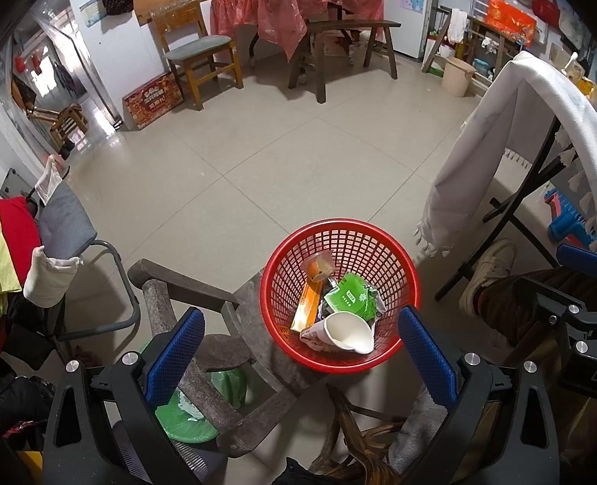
Given the spot at column 442, row 107 and the spot at column 272, row 173, the farther one from the lens is the spot at column 442, row 107.
The spot at column 289, row 301 is at a depth of 367mm.
The distance between the camera and the spot at column 292, row 168 comes out to 977mm.
Along the camera's viewing axis, the spot at column 105, row 167 is 1172mm out.
Of the spot at column 299, row 257 and the spot at column 196, row 158, the one sitting further away is the spot at column 196, row 158.
